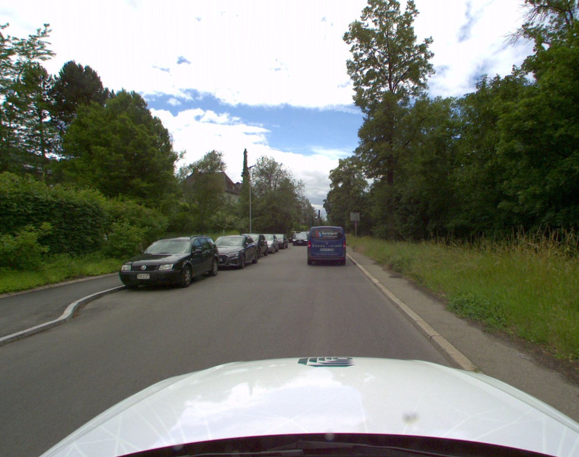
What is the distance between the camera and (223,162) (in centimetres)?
3443

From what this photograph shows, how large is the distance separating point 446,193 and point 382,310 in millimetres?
26588

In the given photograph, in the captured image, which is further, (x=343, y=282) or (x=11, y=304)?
(x=343, y=282)

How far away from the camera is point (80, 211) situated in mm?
11873

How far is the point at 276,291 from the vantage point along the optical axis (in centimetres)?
879

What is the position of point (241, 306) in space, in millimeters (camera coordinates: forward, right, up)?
(7007, -934, -1594)

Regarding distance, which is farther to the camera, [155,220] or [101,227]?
[155,220]

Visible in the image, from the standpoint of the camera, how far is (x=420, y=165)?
29.4m

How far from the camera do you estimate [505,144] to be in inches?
485

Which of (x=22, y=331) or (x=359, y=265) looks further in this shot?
(x=359, y=265)

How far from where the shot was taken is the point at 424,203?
3078 centimetres

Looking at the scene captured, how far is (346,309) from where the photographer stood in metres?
6.53

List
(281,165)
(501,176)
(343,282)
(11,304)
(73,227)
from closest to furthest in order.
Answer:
(11,304), (343,282), (73,227), (501,176), (281,165)

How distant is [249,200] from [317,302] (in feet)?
156

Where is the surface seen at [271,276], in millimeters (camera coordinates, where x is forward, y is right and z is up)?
(11939, -551, -1679)

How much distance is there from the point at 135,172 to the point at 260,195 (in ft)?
104

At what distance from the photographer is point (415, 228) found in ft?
119

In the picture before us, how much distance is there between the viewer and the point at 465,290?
21.2 feet

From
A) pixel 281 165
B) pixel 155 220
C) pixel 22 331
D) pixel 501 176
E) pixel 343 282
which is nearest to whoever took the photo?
pixel 22 331

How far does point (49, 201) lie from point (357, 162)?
22343 mm

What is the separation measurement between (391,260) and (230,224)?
38.9 meters

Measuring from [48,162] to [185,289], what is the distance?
28.8 meters

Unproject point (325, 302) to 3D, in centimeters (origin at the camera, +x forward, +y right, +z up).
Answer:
(723, 82, -159)
